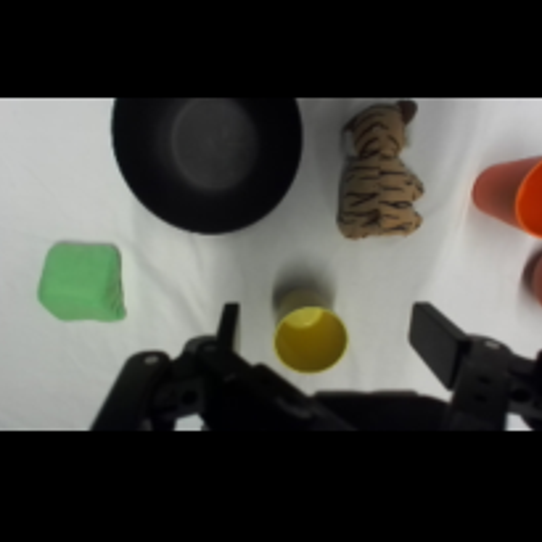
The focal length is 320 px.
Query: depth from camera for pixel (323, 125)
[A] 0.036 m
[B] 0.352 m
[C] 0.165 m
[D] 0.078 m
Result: B
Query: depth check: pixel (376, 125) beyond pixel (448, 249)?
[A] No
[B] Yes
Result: A
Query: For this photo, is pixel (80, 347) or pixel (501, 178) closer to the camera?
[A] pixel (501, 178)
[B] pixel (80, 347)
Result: A
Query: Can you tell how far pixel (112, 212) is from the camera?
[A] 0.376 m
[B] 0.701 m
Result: A
